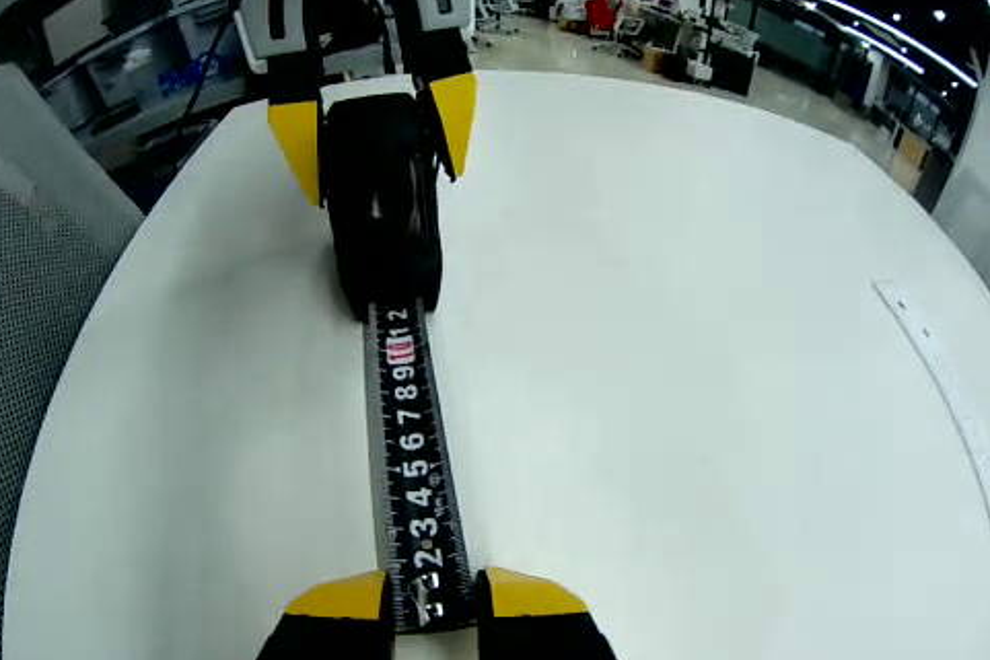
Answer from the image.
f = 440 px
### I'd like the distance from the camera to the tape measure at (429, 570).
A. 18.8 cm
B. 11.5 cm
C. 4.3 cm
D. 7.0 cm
B

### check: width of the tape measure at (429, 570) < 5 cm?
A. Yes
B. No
A

